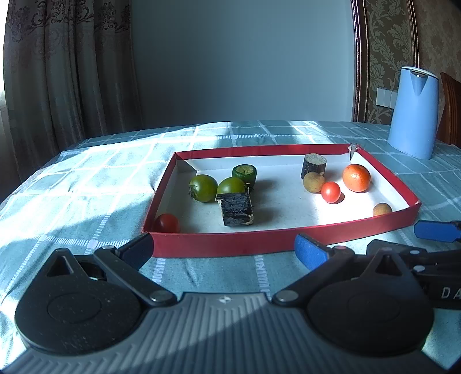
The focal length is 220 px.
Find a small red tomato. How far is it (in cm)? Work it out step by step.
Position in the image: (167, 223)
Endpoints: (153, 222), (179, 223)
Apparent span = sqrt((179 - 153)**2 + (223 - 222)**2) = 26 px
Actual span ~ 2.5 cm
Depth = focal length * actual span / apparent span = 220 * 2.5 / 26 = 21.2 cm
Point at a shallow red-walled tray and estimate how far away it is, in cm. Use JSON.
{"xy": [225, 244], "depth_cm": 17.5}
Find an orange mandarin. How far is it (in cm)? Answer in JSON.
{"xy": [356, 177], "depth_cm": 25.4}
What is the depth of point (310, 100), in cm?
100.1
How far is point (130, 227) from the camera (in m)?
0.23
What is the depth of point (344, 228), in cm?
17.4
